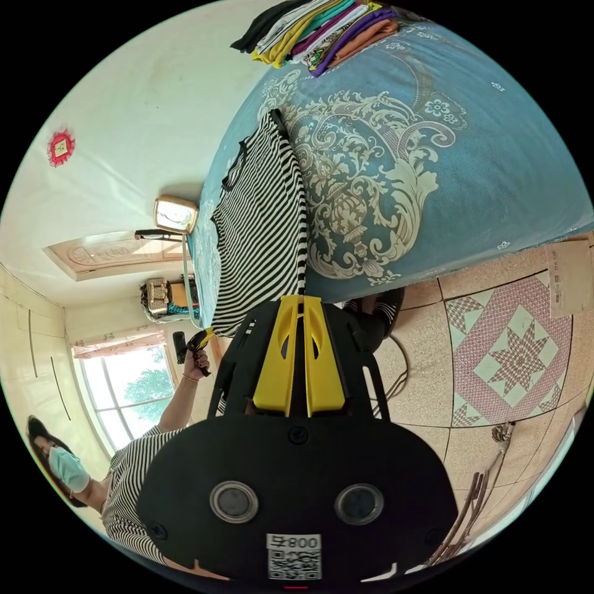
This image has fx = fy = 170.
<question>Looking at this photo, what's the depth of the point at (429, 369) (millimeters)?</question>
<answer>Around 530 mm.</answer>
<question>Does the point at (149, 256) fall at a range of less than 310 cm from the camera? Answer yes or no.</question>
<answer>Yes</answer>
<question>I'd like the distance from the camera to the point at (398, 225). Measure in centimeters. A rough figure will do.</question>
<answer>Depth: 17 cm.</answer>
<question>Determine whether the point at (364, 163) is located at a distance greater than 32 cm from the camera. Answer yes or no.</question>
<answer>No</answer>
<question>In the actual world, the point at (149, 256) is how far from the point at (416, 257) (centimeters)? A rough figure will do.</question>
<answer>roughly 241 cm</answer>
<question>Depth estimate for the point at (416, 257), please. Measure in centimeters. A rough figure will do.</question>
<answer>About 18 cm.</answer>
